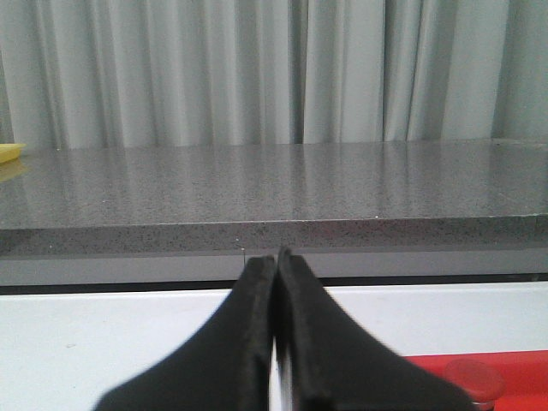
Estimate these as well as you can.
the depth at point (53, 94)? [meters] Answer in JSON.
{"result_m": 1.083}

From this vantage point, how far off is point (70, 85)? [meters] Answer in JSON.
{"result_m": 1.056}

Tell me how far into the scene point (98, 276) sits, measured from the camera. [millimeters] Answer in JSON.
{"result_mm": 573}

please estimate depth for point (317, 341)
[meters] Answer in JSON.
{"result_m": 0.072}

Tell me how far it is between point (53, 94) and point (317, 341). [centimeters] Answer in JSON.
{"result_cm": 119.1}

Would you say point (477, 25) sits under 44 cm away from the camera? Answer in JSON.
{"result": false}

